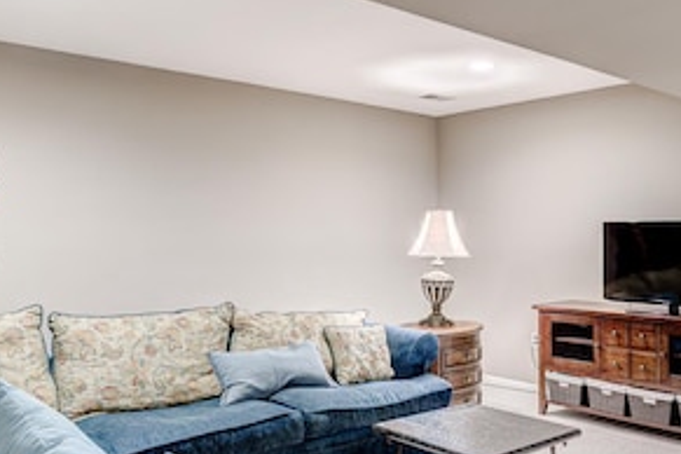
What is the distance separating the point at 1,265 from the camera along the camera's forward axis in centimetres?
400

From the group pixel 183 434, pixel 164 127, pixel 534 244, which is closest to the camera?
pixel 183 434

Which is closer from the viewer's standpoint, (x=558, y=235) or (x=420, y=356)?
(x=420, y=356)

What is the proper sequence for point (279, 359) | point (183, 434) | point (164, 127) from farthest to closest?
point (164, 127) → point (279, 359) → point (183, 434)

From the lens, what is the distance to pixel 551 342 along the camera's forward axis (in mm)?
4791

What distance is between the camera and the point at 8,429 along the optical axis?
60.5 inches

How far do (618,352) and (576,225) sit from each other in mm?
1209

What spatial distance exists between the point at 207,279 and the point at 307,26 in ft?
6.26

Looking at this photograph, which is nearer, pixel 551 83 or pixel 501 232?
pixel 551 83

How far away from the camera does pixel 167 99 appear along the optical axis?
464 cm

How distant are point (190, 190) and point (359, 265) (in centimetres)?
155

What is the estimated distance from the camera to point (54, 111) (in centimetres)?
420

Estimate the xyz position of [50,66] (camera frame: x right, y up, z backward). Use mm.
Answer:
(-1642, 917, -4200)

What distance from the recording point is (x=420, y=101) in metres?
5.58

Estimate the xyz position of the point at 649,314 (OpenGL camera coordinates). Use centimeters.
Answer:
(194, -55, -425)

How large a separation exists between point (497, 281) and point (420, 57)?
91.7 inches

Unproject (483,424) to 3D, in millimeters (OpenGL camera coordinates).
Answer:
(657, -899, -3153)

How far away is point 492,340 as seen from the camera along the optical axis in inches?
230

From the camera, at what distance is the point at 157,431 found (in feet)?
10.5

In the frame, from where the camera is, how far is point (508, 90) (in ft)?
16.7

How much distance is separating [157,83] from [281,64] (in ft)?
2.66

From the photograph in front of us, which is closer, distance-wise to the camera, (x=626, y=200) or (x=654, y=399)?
(x=654, y=399)

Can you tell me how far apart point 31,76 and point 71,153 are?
47cm
